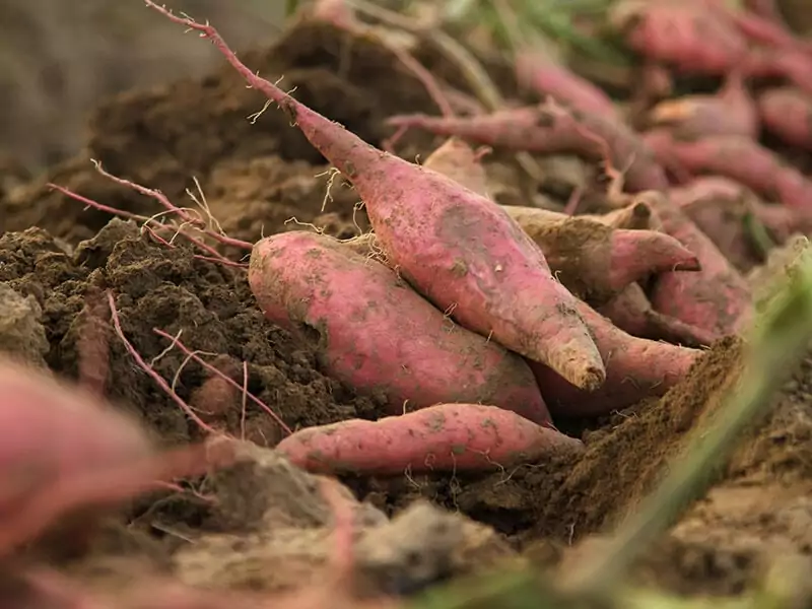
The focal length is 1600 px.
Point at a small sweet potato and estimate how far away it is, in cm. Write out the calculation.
Position in the image: (447, 240)
Opposite edges: (146, 0), (601, 374)
Span in pixels = sqrt((601 - 146)**2 + (374 - 0)**2) = 589 px
Physical span ~ 28.7 cm
Distance from the camera = focal length * physical span / span in pixels = 1600 * 28.7 / 589 = 78.0 cm
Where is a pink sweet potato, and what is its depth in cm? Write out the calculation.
Position in the image: (424, 444)
Opposite edges: (278, 450), (577, 441)
Span in pixels = sqrt((577 - 278)**2 + (450 - 441)**2) = 299 px
Physical span ~ 13.7 cm
Distance from the camera = focal length * physical span / span in pixels = 1600 * 13.7 / 299 = 73.3 cm
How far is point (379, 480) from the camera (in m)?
0.728
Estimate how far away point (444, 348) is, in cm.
77.6
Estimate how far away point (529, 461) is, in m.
0.749
